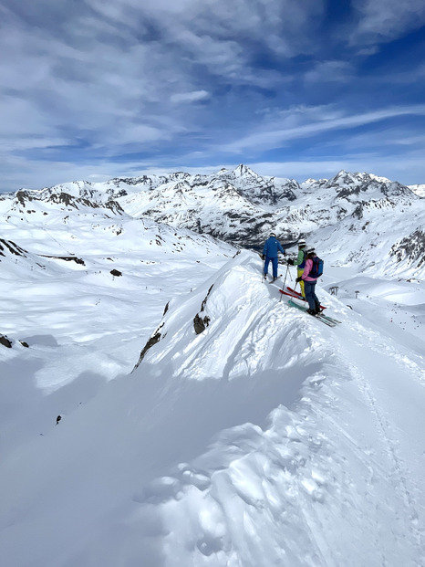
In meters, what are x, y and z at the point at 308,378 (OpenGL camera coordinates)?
(2.08, -2.05, -6.24)

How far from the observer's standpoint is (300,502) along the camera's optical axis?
342cm

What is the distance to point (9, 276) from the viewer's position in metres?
32.9

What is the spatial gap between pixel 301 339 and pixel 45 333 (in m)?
19.5

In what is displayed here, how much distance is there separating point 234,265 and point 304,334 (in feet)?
18.2

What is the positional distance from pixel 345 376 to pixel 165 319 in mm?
10333

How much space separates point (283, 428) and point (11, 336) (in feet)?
71.5

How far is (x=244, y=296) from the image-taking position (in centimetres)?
1112

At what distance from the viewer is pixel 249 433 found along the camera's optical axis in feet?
13.7

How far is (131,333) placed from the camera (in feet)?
71.4

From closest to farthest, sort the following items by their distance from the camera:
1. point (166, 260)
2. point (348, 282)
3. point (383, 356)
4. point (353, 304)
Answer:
point (383, 356)
point (353, 304)
point (348, 282)
point (166, 260)

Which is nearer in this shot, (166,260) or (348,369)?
(348,369)

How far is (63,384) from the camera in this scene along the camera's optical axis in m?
14.5

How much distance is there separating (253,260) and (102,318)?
1609 centimetres

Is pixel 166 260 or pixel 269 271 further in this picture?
pixel 166 260

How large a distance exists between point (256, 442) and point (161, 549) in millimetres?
1702

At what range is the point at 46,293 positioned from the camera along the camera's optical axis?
29.6 m

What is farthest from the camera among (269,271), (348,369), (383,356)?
(269,271)

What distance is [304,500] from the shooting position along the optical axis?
3457 millimetres

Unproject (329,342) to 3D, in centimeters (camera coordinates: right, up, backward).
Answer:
(321, -162, -790)

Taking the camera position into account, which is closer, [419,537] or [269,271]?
[419,537]

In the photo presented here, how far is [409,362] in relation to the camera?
8.70 meters

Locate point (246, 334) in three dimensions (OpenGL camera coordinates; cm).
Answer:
(112, -167, -945)
